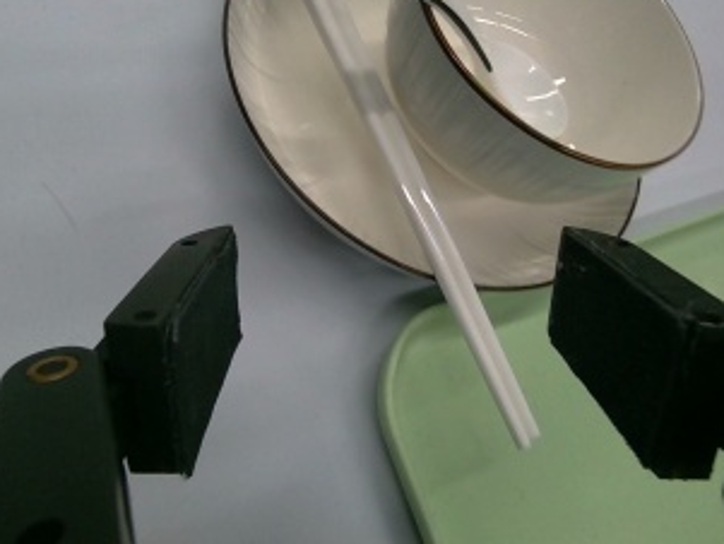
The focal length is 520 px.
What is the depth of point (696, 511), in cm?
20.2
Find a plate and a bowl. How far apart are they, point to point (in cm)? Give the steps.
Plate: at (304, 116), depth ≈ 20.5 cm
Bowl: at (576, 92), depth ≈ 21.8 cm
Offset across the image ≈ 11.4 cm
Depth offset = 21.8 - 20.5 = 1.3 cm
Distance = sqrt(offset across the image^2 + depth offset^2) = sqrt(11.4^2 + 1.3^2) = 11.5 cm
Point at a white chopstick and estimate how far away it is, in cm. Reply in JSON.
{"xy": [323, 1], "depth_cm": 18.8}
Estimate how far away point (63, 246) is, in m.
0.17
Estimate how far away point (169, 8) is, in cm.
21.2
